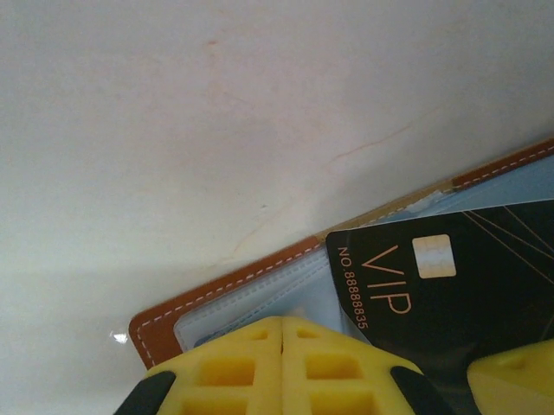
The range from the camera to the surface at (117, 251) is 91 millimetres.
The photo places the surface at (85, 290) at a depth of 91 millimetres.
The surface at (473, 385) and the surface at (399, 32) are 96 millimetres apart.
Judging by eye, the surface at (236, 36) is 88 millimetres from the camera.
